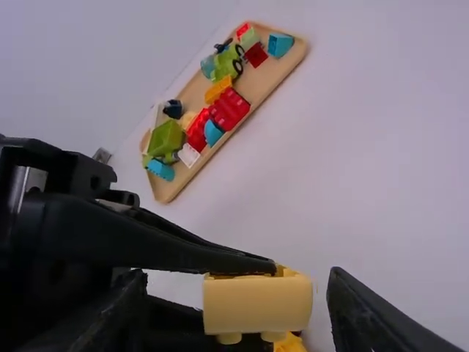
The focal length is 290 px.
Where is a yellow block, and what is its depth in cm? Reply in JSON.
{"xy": [256, 303], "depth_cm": 8.7}
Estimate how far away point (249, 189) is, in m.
0.406
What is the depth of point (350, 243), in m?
0.281
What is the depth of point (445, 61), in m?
0.304
